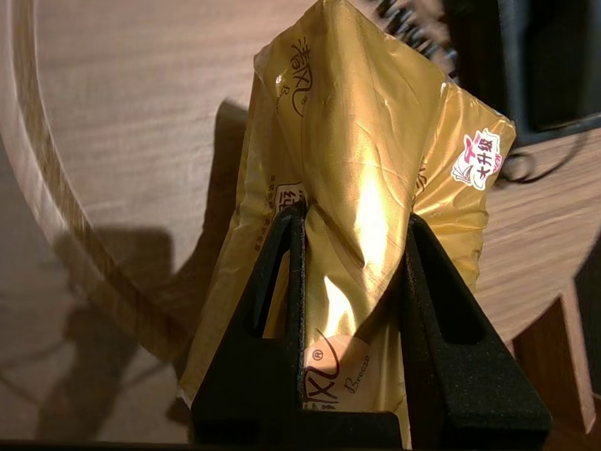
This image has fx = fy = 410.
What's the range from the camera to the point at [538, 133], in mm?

220

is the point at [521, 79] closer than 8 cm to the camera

no

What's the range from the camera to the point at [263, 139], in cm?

14.4

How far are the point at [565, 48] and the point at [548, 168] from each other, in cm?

8.8

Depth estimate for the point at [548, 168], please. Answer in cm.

25.8

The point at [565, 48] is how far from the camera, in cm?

19.2

